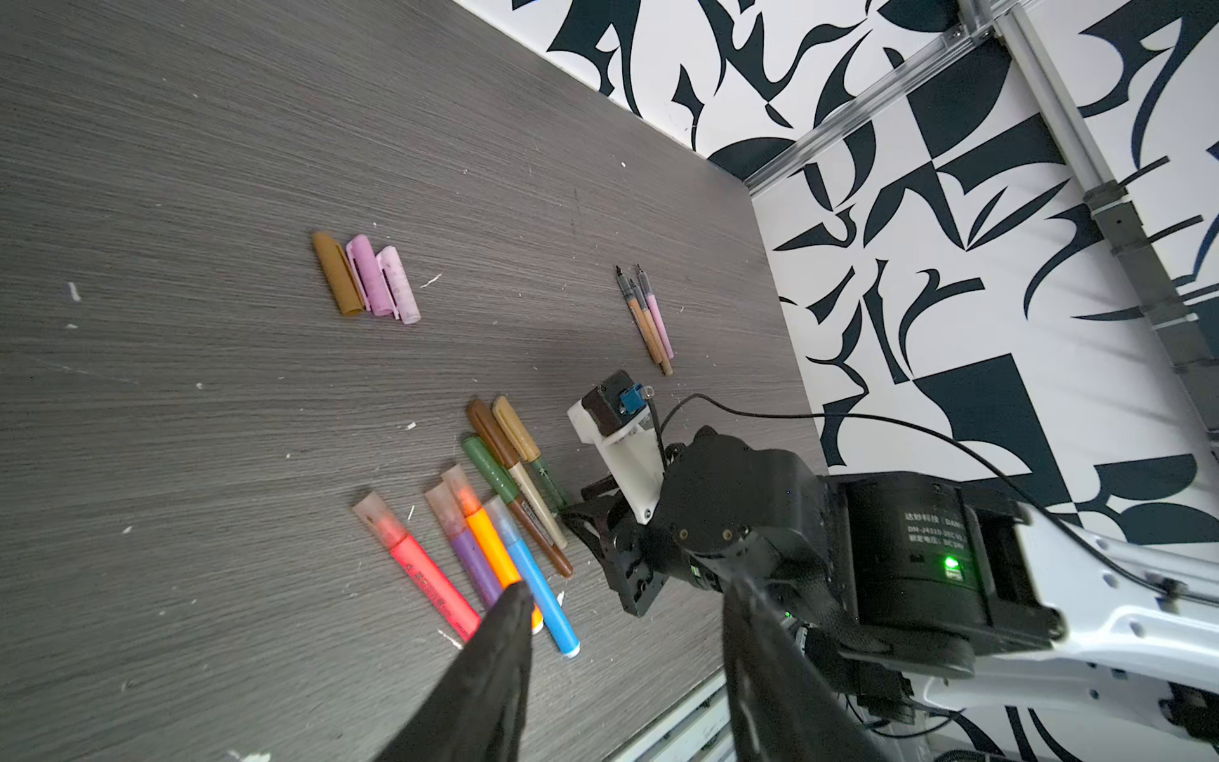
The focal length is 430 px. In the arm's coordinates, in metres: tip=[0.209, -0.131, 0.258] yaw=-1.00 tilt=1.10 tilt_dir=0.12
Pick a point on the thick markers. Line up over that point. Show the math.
Thick markers: pixel (476, 554)
Where the gripper would land: (356, 601)
Error right in the picture ≈ 0.068 m
Error up in the picture ≈ 0.028 m
Picture right, in the arm's axes = (cos(yaw), sin(yaw)) = (cos(-1.00), sin(-1.00)) = (0.540, -0.841)
Picture up, in the arm's axes = (-sin(yaw), cos(yaw)) = (0.841, 0.540)
Move = error right × picture right + error up × picture up = 0.068 × (0.540, -0.841) + 0.028 × (0.841, 0.540) = (0.060, -0.042) m
New position = tip + move = (0.209, -0.131) + (0.060, -0.042) = (0.269, -0.173) m
Distance to move = √(0.060² + (-0.042)²) = 0.073 m
Lined up before moving (within 0.02 m)? 0.073 ≥ 0.02, so no
